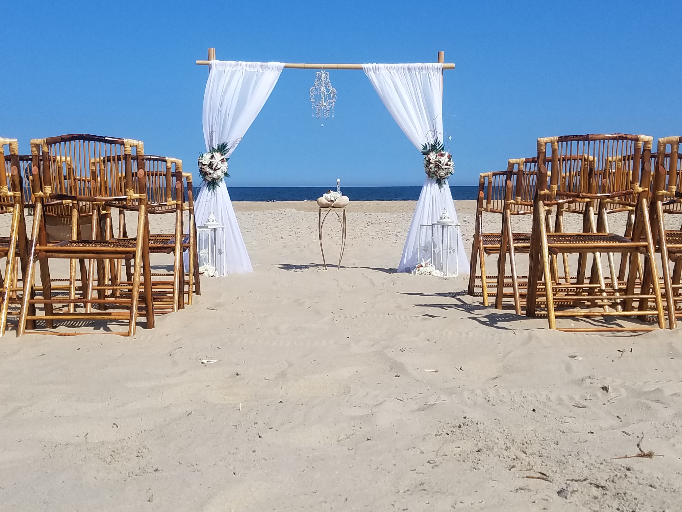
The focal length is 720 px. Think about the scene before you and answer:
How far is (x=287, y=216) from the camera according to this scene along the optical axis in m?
19.9

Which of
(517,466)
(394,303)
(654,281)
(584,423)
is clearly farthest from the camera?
(394,303)

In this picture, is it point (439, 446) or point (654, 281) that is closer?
point (439, 446)

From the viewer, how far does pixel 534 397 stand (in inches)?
130

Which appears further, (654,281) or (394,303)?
(394,303)

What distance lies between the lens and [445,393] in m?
3.35

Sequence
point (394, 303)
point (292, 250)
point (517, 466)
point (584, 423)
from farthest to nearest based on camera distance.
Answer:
point (292, 250)
point (394, 303)
point (584, 423)
point (517, 466)

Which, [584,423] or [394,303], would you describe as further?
[394,303]

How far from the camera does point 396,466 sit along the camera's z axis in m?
2.50

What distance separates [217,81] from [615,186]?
5.99m

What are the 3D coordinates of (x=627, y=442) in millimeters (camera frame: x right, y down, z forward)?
(1023, 663, 2709)

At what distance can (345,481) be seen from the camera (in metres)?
2.38

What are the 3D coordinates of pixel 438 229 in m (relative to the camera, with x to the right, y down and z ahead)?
(1.25, -0.35, 9.44)

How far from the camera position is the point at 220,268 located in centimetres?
923

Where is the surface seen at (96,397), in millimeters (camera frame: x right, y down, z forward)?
(-1098, 628, 3248)

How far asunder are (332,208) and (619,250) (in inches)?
195

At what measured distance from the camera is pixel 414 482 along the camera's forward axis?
236 cm

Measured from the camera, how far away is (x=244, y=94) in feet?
31.9

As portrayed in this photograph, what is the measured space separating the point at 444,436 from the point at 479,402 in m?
0.51

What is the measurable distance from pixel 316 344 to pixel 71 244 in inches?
80.9

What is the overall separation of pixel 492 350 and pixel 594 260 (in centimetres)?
303

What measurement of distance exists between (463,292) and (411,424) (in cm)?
442

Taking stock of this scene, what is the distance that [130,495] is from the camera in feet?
7.41
